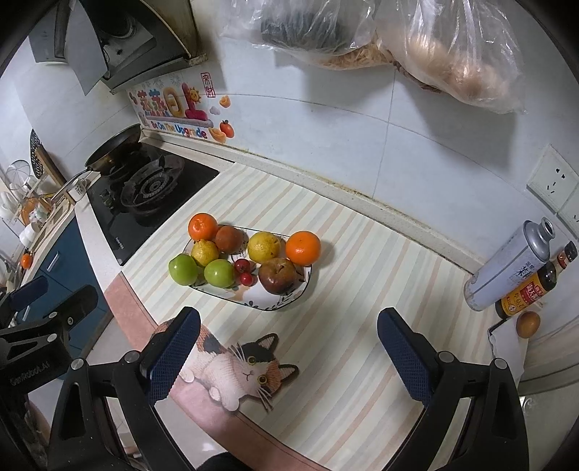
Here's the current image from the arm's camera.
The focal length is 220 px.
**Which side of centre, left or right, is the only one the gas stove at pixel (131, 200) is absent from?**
Right

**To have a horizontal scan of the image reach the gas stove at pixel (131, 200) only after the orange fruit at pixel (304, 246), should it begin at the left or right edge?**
Right

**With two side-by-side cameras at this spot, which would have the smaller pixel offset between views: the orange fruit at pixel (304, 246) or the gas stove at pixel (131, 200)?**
The gas stove

